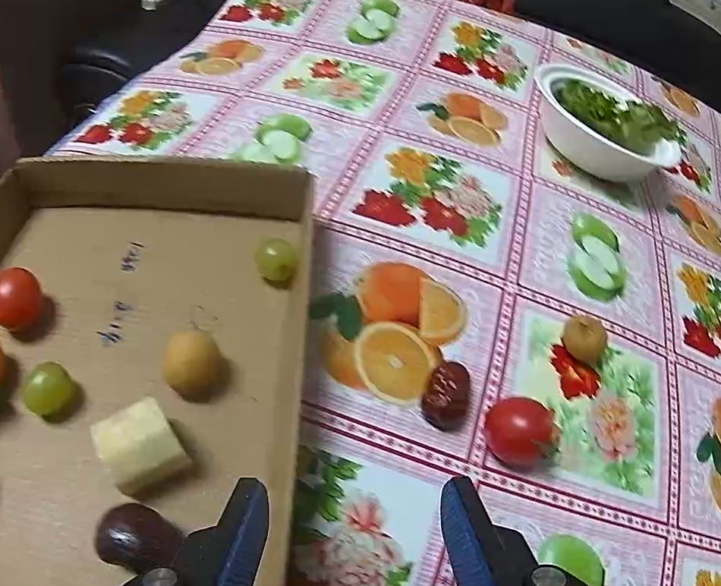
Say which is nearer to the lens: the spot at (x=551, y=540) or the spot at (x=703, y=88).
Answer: the spot at (x=551, y=540)
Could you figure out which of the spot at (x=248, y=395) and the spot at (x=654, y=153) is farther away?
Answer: the spot at (x=654, y=153)
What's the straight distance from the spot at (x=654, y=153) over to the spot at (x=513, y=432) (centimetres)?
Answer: 32.6 cm
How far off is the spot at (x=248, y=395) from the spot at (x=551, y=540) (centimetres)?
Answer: 15.7 cm
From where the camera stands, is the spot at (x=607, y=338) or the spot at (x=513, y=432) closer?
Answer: the spot at (x=513, y=432)
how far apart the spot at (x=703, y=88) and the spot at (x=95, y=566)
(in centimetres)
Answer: 174.1 cm
